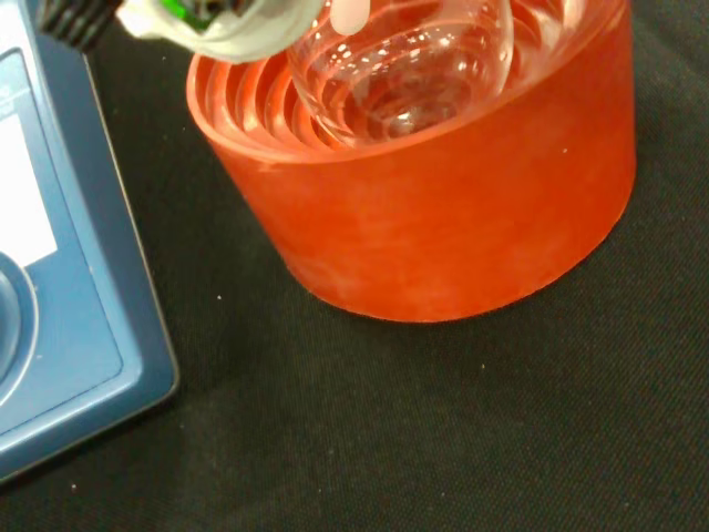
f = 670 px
[request] What distance is the spot at [510, 305] from the camera at? Give it in m.
[reply] Approx. 0.15 meters.
[request] What is the distance between the camera and the spot at [425, 159]? Give it in m.
[reply] Approx. 0.11 meters.
[request] What's the camera's distance to the spot at [627, 285]? Give it in m.
[reply] Approx. 0.14 meters.
[request] What is the distance between the camera and the spot at [270, 286]? Give it in m.
[reply] Approx. 0.17 meters.
[request] Please determine how far apart the spot at [330, 366] and the spot at [627, 285] are. Give it in m.
[reply] Approx. 0.07 meters.
[request] For this image, determine the depth of the spot at [187, 387]. Give it in m.
[reply] Approx. 0.16 meters.
[request] what depth is the spot at [330, 366] at
Give it in m.
[reply] Approx. 0.15 meters.
